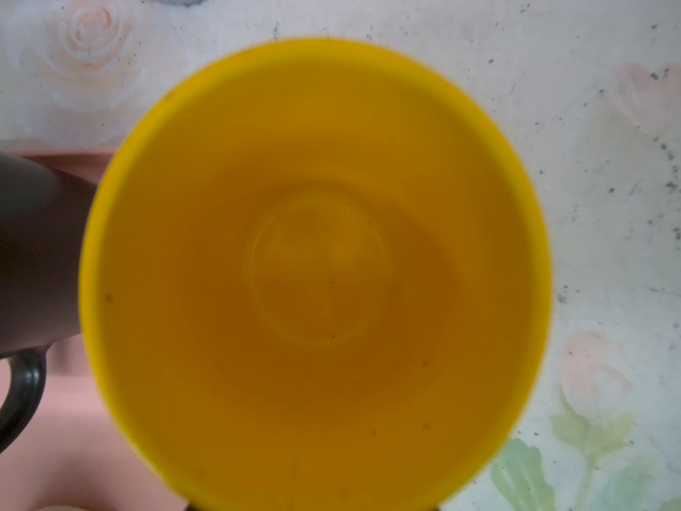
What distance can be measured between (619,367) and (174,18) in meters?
0.28

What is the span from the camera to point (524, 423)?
15.7 centimetres

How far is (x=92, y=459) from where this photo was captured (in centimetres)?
14.0

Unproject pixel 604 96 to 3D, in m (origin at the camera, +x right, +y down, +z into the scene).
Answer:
(0.127, -0.072, 0.159)

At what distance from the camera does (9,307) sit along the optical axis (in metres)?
0.08

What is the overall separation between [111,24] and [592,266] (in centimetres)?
27.5

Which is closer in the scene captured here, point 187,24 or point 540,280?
point 540,280

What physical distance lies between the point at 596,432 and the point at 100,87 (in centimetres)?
31.1

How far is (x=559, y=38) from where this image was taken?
0.517 ft

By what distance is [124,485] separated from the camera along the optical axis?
0.14 meters

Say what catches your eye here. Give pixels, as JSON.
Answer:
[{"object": "yellow cup", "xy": [315, 265]}]

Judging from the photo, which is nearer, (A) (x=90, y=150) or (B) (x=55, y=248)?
(B) (x=55, y=248)

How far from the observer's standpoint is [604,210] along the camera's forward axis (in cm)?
15.9

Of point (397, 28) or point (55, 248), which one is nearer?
point (55, 248)

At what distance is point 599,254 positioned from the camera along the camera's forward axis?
159 mm

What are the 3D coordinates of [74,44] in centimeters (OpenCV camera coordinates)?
(-14.2, -10.6, 14.4)

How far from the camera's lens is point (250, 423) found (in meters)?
0.07

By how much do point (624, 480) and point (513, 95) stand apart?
0.19 m
